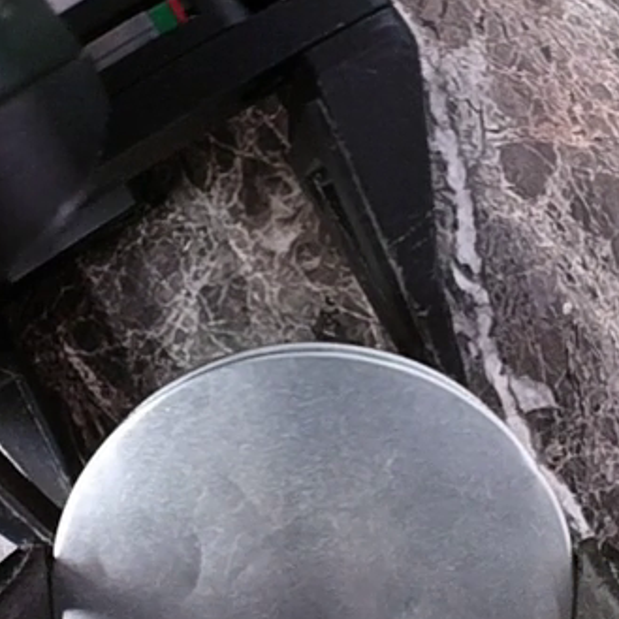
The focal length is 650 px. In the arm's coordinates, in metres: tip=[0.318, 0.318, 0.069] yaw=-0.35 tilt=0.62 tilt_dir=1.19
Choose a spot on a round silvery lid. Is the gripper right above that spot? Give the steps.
Round silvery lid: pixel (313, 527)
Going straight down, the gripper lands at: (312, 584)
Offset right in the picture ≈ 0.000 m
Offset up in the picture ≈ 0.012 m
Picture right, in the arm's axes = (cos(yaw), sin(yaw)) = (cos(-0.35), sin(-0.35)) = (0.939, -0.343)
Picture up, in the arm's axes = (-sin(yaw), cos(yaw)) = (0.343, 0.939)
Move = offset right * picture right + offset up * picture up = 0.000 * (0.939, -0.343) + 0.012 * (0.343, 0.939) = (0.004, 0.011) m
Target = tip + move = (0.318, 0.318) + (0.004, 0.011) = (0.322, 0.329) m
Length of the move = sqrt(0.004^2 + 0.011^2) = 0.012 m
Lined up (within 0.02 m)? 0.012 < 0.02, so yes
